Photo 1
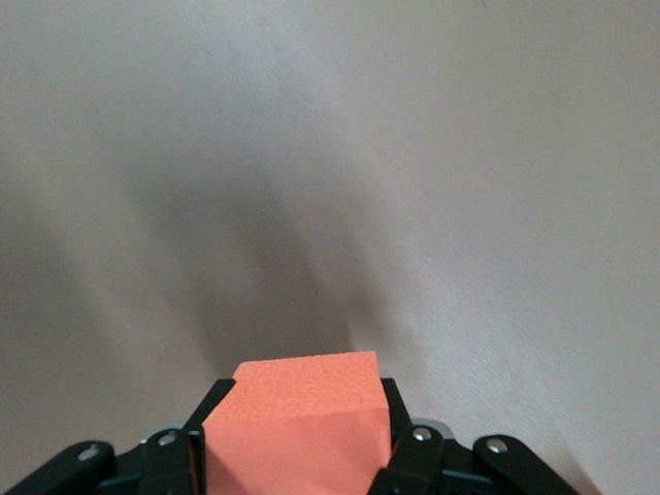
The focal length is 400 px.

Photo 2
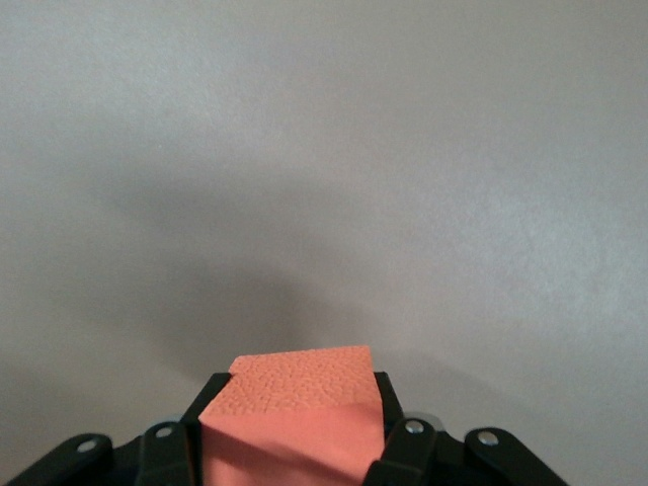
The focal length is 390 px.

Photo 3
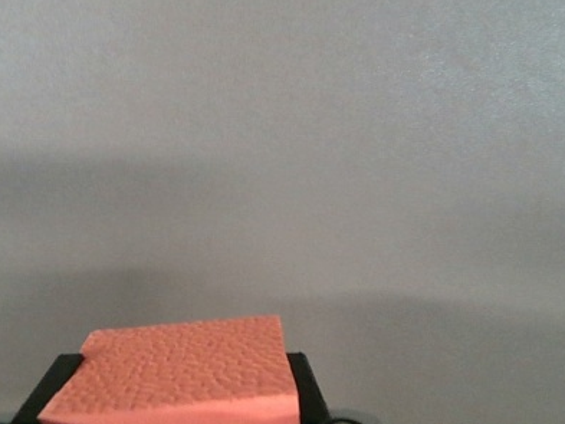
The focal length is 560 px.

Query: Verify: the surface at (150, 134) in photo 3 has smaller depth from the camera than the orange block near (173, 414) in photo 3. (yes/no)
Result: no
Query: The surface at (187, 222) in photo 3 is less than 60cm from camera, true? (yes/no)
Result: yes
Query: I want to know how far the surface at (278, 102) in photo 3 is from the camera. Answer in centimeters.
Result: roughly 26.5cm
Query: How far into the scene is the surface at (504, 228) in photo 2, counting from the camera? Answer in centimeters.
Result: roughly 23.4cm
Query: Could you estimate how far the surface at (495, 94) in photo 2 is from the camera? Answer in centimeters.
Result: roughly 22.9cm
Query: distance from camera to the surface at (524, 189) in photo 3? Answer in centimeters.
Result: roughly 27.0cm
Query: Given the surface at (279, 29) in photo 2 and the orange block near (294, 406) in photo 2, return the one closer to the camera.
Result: the orange block near (294, 406) in photo 2
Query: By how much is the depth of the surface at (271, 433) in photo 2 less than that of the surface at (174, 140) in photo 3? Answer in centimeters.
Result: 14.2cm
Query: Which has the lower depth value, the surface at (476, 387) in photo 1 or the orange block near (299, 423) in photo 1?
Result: the orange block near (299, 423) in photo 1
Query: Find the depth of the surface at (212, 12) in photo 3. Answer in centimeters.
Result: roughly 25.9cm
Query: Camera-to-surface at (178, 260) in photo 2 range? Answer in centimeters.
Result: roughly 26.0cm
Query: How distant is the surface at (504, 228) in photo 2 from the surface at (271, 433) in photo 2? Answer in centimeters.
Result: roughly 17.9cm
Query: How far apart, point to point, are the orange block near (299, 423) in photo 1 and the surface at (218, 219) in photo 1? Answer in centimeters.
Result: roughly 13.0cm
